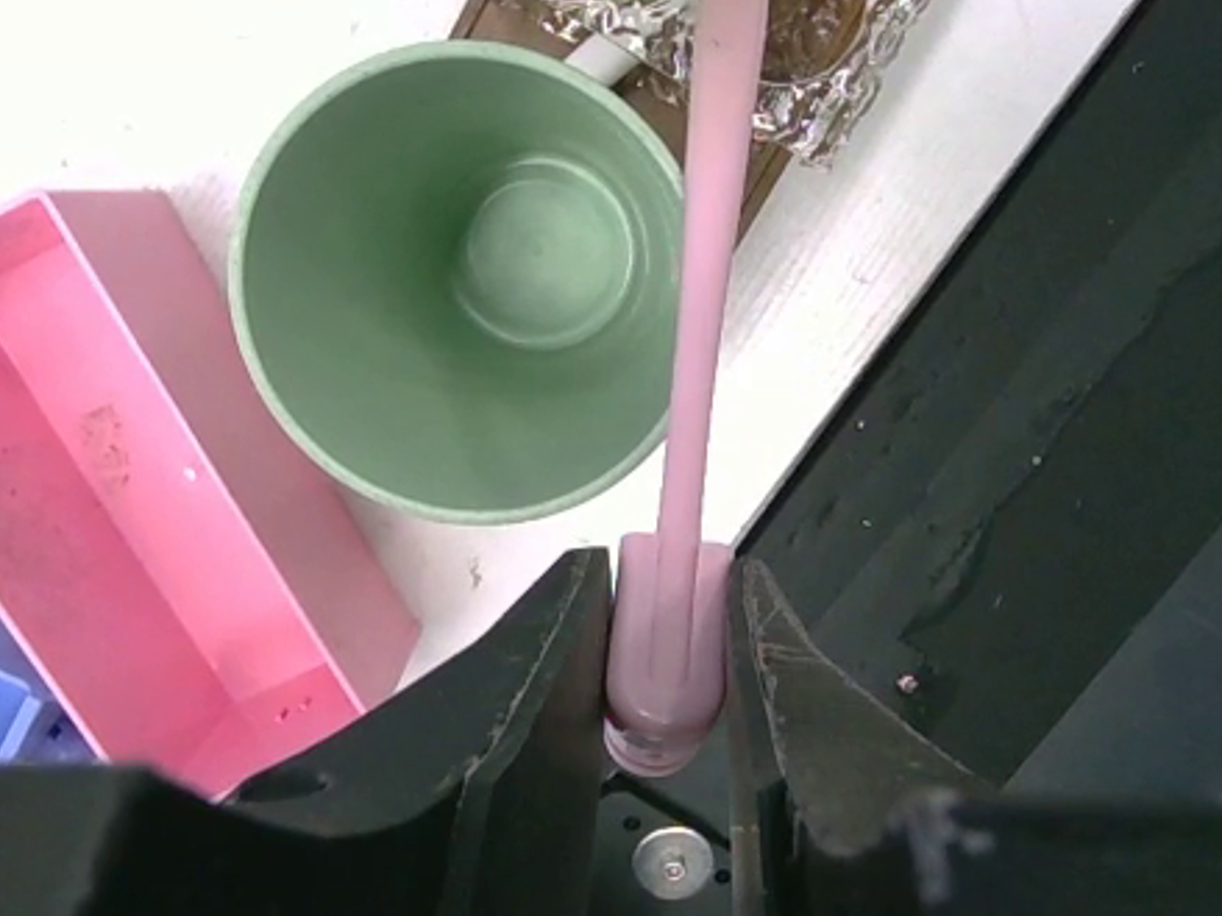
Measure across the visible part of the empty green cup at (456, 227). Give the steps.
Physical size ≈ 8.5 cm
Edge pixels: (438, 518), (469, 43)
Size in the image = √((469 - 438)² + (518 - 43)²) = 476 px
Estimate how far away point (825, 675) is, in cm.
10.0
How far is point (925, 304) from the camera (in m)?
0.36
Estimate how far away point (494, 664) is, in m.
0.10
